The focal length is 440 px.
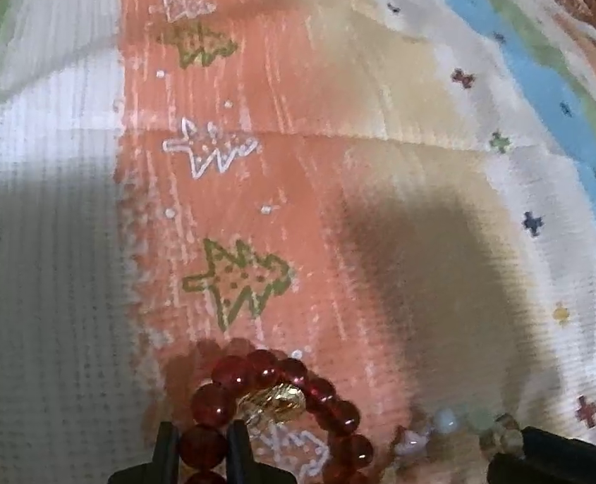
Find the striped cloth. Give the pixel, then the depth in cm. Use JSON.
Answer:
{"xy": [25, 304], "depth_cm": 13.4}

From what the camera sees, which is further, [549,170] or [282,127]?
[549,170]

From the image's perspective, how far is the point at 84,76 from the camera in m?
0.179

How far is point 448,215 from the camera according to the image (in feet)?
0.729

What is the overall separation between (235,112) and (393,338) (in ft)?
0.426

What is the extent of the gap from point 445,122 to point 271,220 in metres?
0.150

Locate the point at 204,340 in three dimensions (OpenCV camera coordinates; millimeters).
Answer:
(-33, 35, 149)

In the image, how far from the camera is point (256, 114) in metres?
0.214

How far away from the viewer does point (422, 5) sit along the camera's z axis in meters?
0.359

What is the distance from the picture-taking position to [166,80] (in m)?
0.199

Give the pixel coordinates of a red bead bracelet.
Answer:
(268, 424)

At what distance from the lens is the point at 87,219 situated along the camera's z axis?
15.9 centimetres

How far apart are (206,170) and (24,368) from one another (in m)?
0.112

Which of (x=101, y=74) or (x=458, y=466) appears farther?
(x=101, y=74)

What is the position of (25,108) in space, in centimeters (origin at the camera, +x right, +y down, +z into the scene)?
(-11.5, -6.6, 16.1)

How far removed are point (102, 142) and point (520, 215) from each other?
9.35 inches

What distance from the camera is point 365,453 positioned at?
5.55 inches

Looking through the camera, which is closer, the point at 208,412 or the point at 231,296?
the point at 208,412

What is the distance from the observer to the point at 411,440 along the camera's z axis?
156 millimetres
